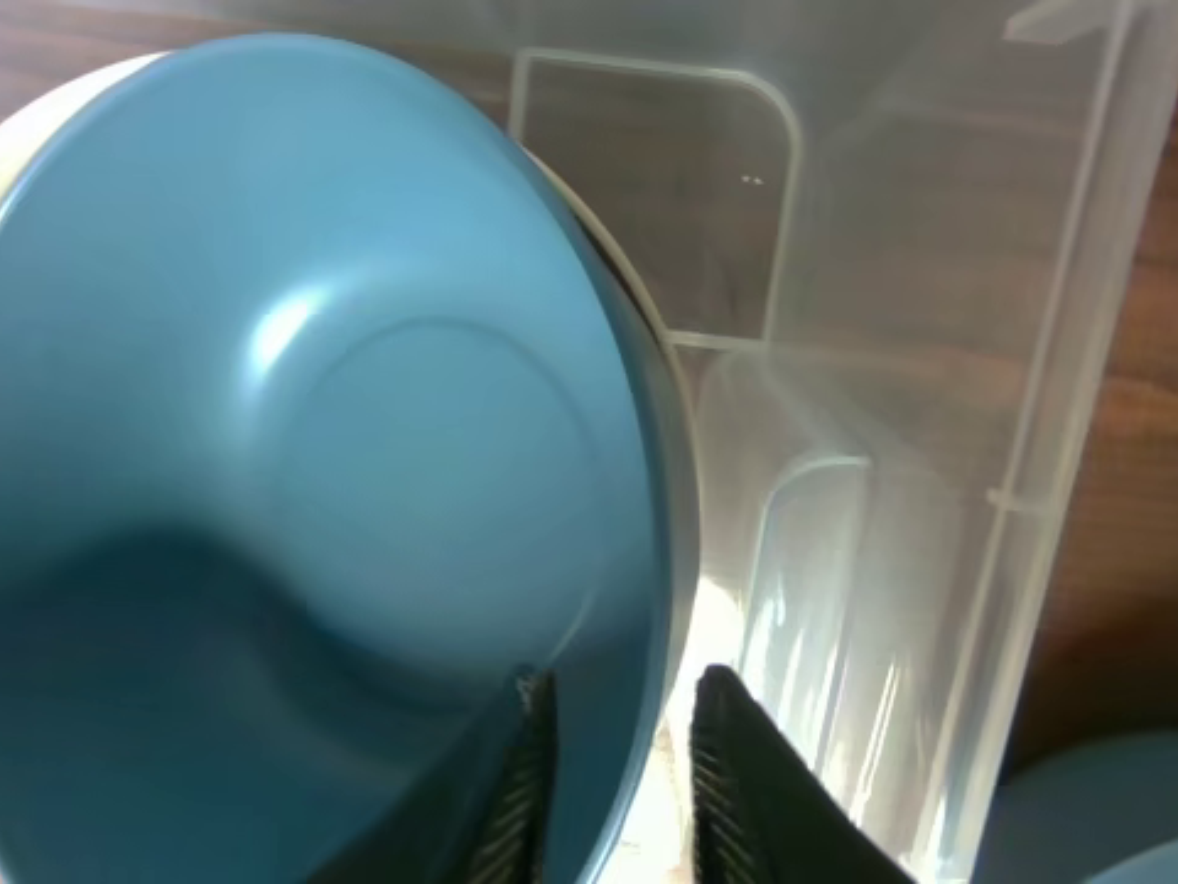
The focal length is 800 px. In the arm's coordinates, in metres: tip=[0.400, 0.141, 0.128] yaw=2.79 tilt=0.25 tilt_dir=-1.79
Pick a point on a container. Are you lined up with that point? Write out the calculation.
Container: pixel (857, 168)
Where the gripper would land: (633, 476)
Offset right in the image ≈ 0.059 m
Offset up in the image ≈ 0.084 m
Image right, in the arm's axes = (cos(yaw), sin(yaw)) = (cos(2.79), sin(2.79)) = (-0.939, 0.344)
Image up, in the arm's axes = (-sin(yaw), cos(yaw)) = (-0.344, -0.939)
Move = offset right × image right + offset up × image up = 0.059 × (-0.939, 0.344) + 0.084 × (-0.344, -0.939) = (-0.084, -0.059) m
Goal = tip + move = (0.400, 0.141) + (-0.084, -0.059) = (0.316, 0.082) m
Length of the move = √((-0.084)² + (-0.059)²) = 0.103 m
Lined up (within 0.02 m)? 0.103 ≥ 0.02, so no
